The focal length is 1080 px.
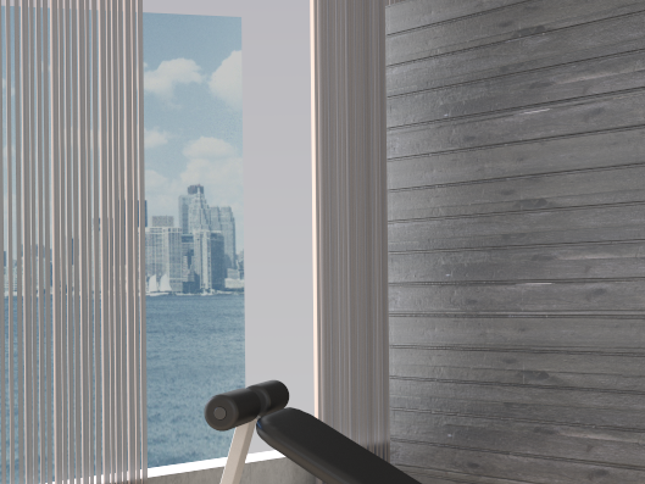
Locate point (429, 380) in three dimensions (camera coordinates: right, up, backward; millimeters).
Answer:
(421, -547, -4253)

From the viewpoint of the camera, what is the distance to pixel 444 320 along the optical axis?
420 centimetres

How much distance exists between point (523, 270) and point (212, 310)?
30033 millimetres

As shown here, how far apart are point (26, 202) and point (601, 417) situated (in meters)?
2.12

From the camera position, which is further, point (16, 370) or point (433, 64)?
point (16, 370)

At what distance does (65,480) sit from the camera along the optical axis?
3.81 metres

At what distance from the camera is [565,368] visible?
3826 millimetres

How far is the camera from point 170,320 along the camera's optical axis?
109 feet

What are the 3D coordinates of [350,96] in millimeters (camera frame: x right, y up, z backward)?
(126, 659, -4975)

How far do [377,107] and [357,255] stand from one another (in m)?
0.70

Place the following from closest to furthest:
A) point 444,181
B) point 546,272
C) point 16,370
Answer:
1. point 546,272
2. point 444,181
3. point 16,370

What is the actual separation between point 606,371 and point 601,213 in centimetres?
54

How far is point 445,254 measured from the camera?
421cm

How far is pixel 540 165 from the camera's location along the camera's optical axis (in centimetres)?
393

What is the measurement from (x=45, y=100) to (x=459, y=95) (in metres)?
1.55

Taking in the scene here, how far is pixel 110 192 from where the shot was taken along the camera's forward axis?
13.2 feet

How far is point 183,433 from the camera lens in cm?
3317

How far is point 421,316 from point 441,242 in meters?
0.31

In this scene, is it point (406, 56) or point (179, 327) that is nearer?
point (406, 56)

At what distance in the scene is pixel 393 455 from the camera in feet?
14.3

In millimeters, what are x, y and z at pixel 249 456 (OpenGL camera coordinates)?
(-322, -945, -4711)

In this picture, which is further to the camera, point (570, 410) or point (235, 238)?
point (235, 238)

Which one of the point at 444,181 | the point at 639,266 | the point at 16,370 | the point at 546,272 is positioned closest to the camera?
the point at 639,266
